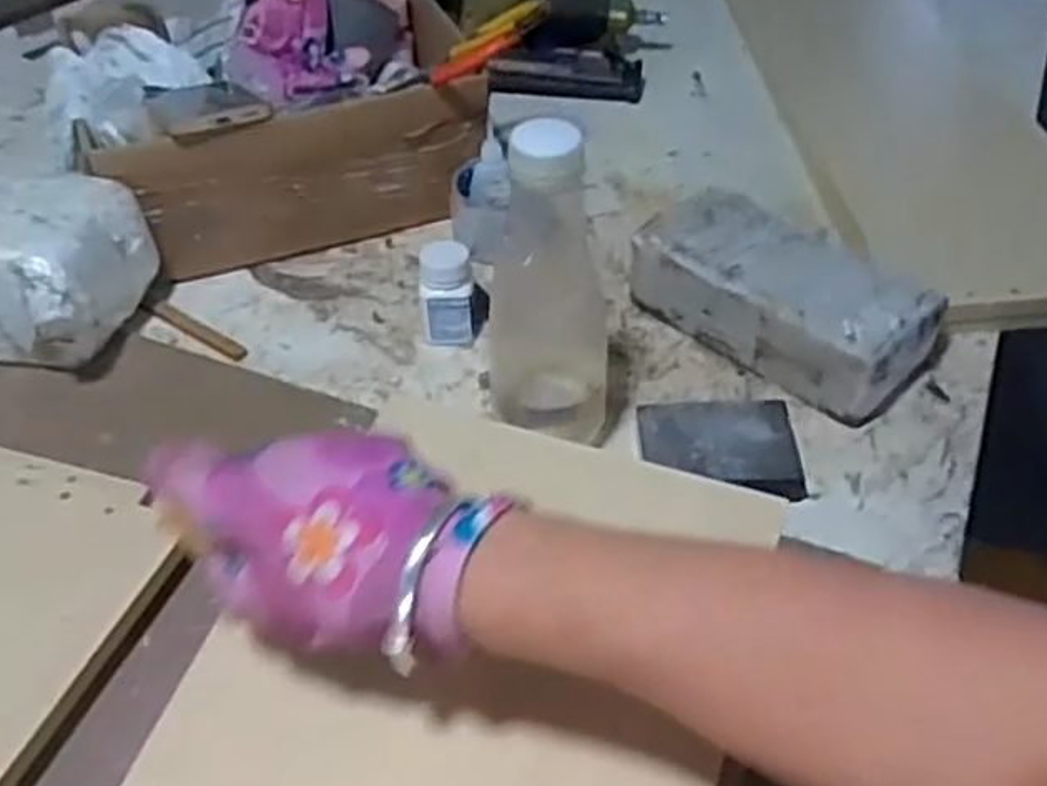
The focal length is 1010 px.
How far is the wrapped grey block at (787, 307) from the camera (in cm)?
73.7
